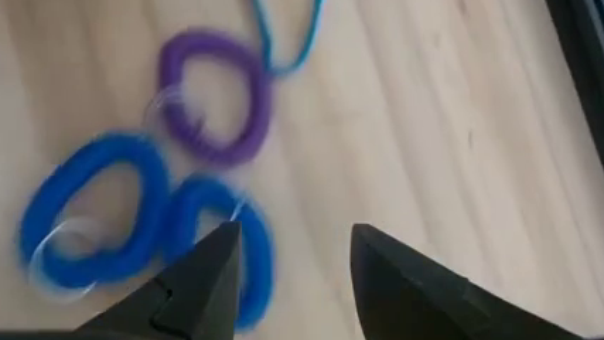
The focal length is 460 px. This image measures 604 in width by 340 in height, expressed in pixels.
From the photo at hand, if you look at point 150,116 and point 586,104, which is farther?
point 586,104

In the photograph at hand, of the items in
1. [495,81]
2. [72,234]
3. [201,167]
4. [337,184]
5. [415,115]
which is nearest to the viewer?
[72,234]

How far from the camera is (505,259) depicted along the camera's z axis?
0.773ft

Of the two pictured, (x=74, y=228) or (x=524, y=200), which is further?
(x=524, y=200)

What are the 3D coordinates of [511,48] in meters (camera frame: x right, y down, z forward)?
(0.113, -0.066, 0.258)

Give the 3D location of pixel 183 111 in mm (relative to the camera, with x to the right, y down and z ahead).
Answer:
(-45, -22, 168)

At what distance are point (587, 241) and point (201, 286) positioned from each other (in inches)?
10.11

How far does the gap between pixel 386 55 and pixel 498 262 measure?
0.11 meters

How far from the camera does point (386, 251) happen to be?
0.09m

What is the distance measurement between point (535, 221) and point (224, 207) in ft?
0.55

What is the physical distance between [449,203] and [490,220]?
0.03 meters

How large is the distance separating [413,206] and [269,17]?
10.6 cm

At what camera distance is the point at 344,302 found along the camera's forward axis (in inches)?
7.61

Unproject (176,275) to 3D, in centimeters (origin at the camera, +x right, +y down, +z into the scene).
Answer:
(-2.1, 1.7, 7.5)

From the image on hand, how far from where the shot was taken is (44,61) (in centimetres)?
15.4

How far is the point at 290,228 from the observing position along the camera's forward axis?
0.614 feet

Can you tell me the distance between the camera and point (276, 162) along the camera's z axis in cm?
18.8

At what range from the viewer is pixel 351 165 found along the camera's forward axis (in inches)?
8.02

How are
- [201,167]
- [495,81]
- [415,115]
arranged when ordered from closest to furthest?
[201,167]
[415,115]
[495,81]

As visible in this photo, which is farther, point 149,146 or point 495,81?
point 495,81

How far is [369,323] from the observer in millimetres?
95

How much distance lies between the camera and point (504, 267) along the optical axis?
0.23m

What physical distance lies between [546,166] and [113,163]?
22.1cm
